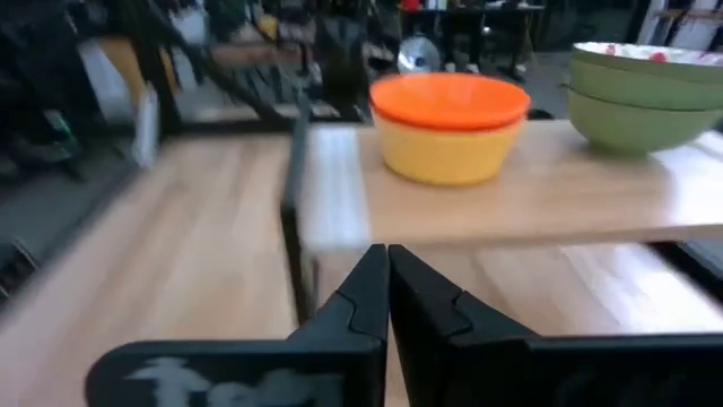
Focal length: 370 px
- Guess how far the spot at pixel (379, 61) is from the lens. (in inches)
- 22.4 inches
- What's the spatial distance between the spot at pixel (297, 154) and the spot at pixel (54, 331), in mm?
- 306 millimetres
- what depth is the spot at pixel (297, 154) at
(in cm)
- 25.0 centimetres
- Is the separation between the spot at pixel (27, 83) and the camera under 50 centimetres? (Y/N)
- N
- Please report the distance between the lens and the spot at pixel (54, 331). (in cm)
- 34.5 centimetres
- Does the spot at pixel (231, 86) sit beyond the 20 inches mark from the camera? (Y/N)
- Y
